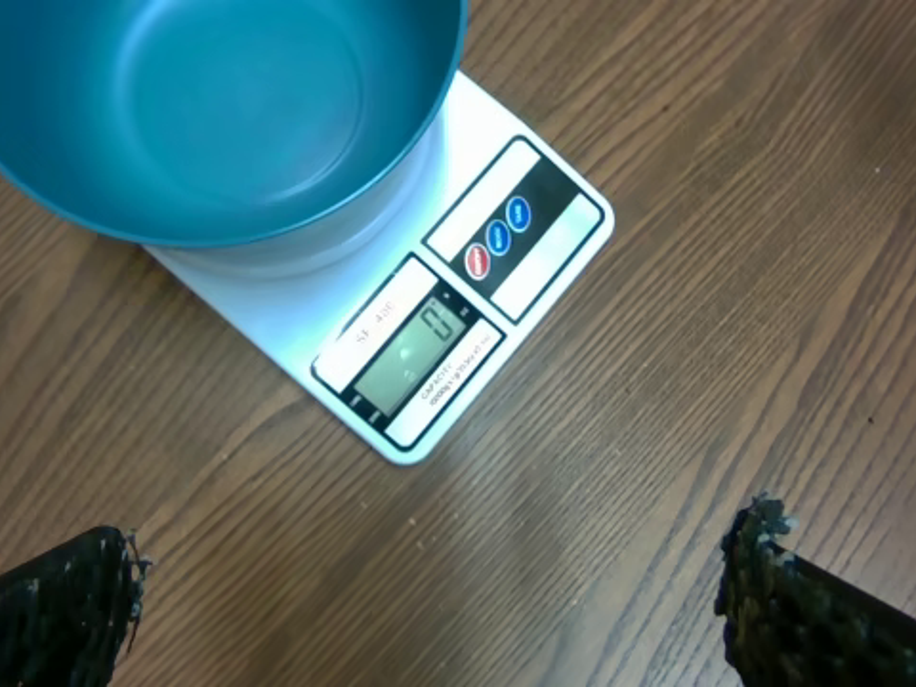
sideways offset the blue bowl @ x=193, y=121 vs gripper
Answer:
Left 9.9 cm.
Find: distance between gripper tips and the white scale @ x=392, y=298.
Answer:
17.9 cm.
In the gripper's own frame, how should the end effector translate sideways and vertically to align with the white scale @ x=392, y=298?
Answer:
Left 1.8 cm, down 2.7 cm.
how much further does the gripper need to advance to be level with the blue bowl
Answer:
19.6 cm.
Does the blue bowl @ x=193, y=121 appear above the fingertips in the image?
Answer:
Yes.
